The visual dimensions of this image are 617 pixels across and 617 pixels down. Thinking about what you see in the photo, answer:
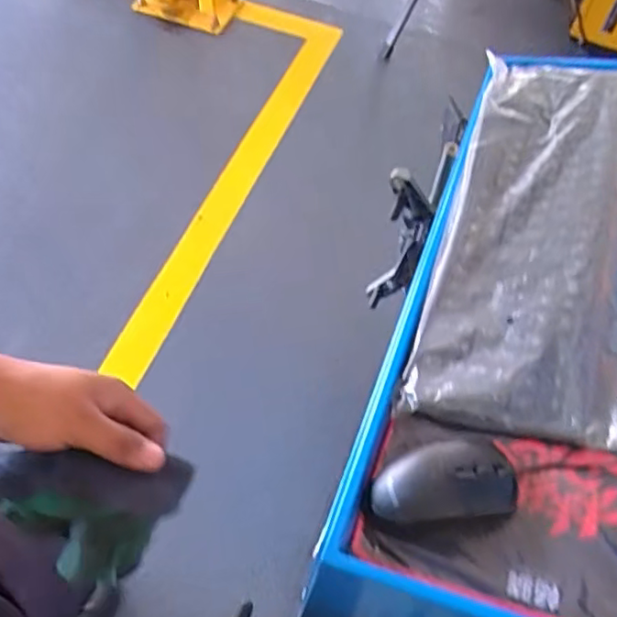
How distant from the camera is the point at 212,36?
7.270 ft

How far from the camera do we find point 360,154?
6.575ft

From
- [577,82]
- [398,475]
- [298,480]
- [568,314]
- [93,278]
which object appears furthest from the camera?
[93,278]

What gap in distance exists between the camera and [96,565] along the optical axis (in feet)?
1.379

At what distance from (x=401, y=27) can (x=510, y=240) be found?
73.00 inches

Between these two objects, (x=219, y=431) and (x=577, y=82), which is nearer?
(x=577, y=82)

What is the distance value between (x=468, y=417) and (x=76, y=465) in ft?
0.950

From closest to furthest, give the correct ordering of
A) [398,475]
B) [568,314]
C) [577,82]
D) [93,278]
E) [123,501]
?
[123,501] < [398,475] < [568,314] < [577,82] < [93,278]

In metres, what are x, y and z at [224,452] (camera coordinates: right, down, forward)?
(-0.217, 0.371, 1.608)

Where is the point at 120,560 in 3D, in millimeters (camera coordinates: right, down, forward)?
(-125, 168, 416)

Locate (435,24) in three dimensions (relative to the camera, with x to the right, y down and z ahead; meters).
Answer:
(0.492, -1.096, 2.412)

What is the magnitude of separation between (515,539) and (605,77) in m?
0.507

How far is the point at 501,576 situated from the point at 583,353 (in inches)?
7.26

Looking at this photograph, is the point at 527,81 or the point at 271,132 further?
the point at 271,132

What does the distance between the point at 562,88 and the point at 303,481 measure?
114.0 cm

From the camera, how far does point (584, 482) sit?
0.451m

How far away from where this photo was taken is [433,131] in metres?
2.003

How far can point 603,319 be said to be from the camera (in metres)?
0.513

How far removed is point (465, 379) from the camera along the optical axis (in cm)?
49.7

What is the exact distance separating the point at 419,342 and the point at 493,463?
0.379 ft

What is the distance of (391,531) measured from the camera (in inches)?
18.14

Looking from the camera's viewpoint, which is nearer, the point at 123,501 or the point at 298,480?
the point at 123,501

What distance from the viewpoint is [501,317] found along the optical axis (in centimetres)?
52.5
